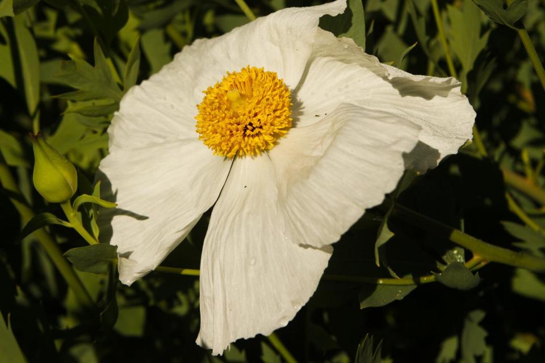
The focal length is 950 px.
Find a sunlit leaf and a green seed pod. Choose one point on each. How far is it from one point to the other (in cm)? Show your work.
Sunlit leaf: pixel (89, 79), depth: about 36.0 cm
Green seed pod: pixel (52, 172), depth: about 30.8 cm
Gap across the image: about 3.6 cm
Depth gap = 36.0 - 30.8 = 5.2 cm
Total distance = sqrt(gap across the image^2 + depth gap^2) = sqrt(3.6^2 + 5.2^2) = 6.3 cm
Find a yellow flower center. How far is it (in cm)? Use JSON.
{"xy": [244, 113], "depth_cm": 34.3}
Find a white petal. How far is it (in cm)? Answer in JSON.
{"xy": [251, 261], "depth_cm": 31.1}
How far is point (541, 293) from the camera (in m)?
0.392
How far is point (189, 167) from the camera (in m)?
0.360
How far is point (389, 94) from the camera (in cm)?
32.8
